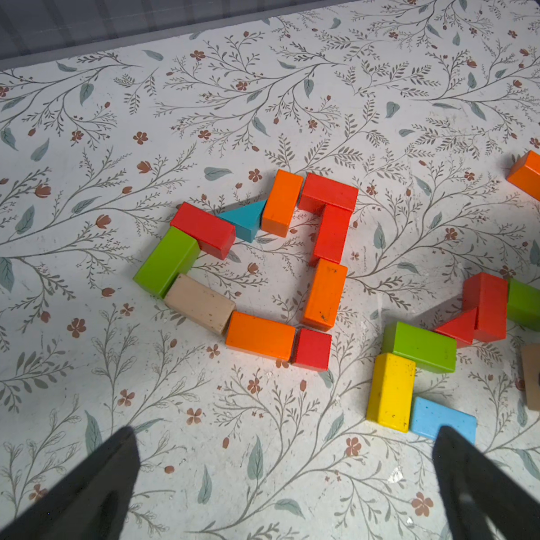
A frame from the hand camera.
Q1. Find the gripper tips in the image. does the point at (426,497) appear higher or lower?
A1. lower

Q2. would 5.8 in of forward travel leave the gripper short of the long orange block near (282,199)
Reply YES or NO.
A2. YES

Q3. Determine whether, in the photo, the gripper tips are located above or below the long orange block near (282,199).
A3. below

